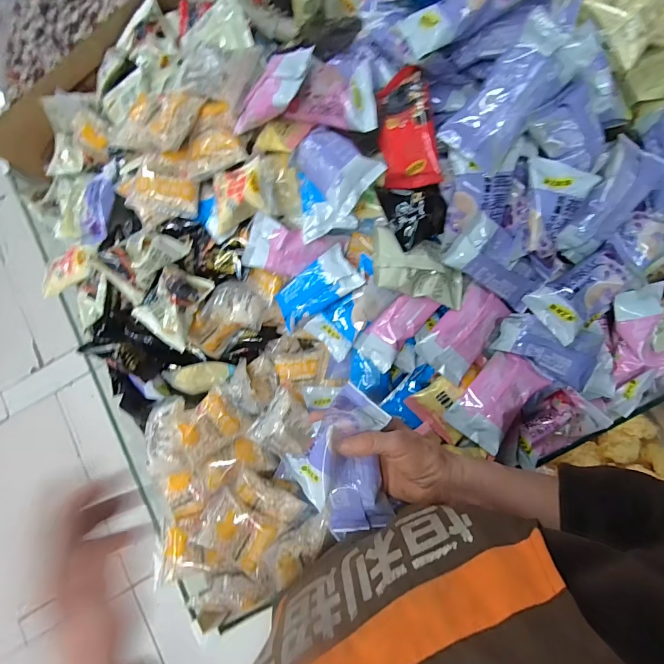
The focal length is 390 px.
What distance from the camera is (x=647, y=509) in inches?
12.07

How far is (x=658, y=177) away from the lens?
38.9 cm

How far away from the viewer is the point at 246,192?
0.427 m

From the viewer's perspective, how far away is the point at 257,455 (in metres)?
0.539

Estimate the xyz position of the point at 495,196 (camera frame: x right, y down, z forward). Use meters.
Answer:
(0.168, -0.139, 0.396)

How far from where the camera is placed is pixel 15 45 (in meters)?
0.693

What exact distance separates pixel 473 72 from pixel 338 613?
0.484m

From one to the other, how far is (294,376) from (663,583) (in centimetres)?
45.5

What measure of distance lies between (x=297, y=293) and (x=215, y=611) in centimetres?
43.6

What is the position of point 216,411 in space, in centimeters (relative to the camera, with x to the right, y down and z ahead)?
(-15.6, 10.7, 52.1)

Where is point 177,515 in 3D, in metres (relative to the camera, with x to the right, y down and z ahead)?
(-0.216, 0.257, 0.540)

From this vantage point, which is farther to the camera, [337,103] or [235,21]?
[235,21]

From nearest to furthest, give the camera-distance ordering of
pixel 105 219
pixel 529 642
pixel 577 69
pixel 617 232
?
pixel 529 642 → pixel 577 69 → pixel 617 232 → pixel 105 219

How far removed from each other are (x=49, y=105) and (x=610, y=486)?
0.843m

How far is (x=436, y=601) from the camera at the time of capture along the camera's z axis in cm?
23.9

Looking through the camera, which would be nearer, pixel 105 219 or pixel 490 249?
pixel 490 249

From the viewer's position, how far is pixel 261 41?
50.1 cm

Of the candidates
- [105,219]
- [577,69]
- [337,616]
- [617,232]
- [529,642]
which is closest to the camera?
[529,642]

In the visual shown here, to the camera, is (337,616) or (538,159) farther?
(538,159)

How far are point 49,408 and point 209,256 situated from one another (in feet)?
5.106

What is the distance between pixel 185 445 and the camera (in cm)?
52.0

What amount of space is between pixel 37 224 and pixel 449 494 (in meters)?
0.731

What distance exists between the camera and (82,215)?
559mm
